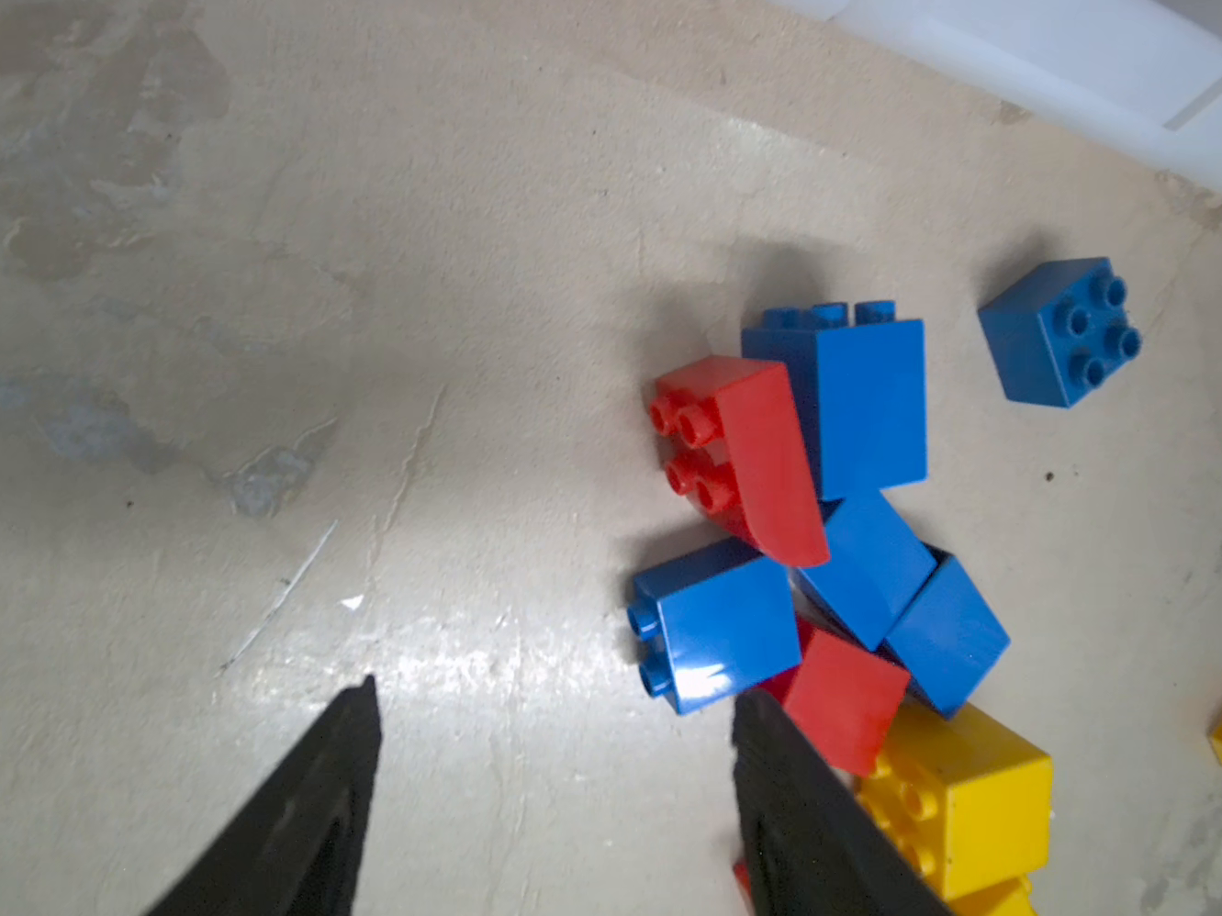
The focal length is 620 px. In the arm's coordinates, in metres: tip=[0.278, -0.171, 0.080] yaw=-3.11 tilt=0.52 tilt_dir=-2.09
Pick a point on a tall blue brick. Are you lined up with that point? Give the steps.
Tall blue brick: pixel (856, 362)
Going straight down, the gripper lands at: (481, 583)
Gap right in the image ≈ 0.086 m
Gap up in the image ≈ 0.052 m
Image right, in the arm's axes = (cos(yaw), sin(yaw)) = (cos(-3.11), sin(-3.11)) = (-1.000, -0.032)
Image up, in the arm's axes = (-sin(yaw), cos(yaw)) = (0.032, -1.000)
Move = gap right · image right + gap up · image up = 0.086 · (-1.000, -0.032) + 0.052 · (0.032, -1.000) = (-0.084, -0.055) m
Target = tip + move = (0.278, -0.171) + (-0.084, -0.055) = (0.194, -0.226) m
Length of the move = √((-0.084)² + (-0.055)²) = 0.100 m
Lined up (within 0.02 m)? 0.100 ≥ 0.02, so no
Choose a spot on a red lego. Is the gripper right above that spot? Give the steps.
Red lego: pixel (843, 690)
Going straight down, the gripper lands at: (481, 583)
Gap right in the image ≈ 0.100 m
Gap up in the image ≈ -0.035 m
Image right, in the arm's axes = (cos(yaw), sin(yaw)) = (cos(-3.11), sin(-3.11)) = (-1.000, -0.032)
Image up, in the arm's axes = (-sin(yaw), cos(yaw)) = (0.032, -1.000)
Move = gap right · image right + gap up · image up = 0.100 · (-1.000, -0.032) + (-0.035) · (0.032, -1.000) = (-0.101, 0.032) m
Target = tip + move = (0.278, -0.171) + (-0.101, 0.032) = (0.177, -0.139) m
Length of the move = √((-0.101)² + 0.032²) = 0.106 m
Lined up (within 0.02 m)? 0.106 ≥ 0.02, so no
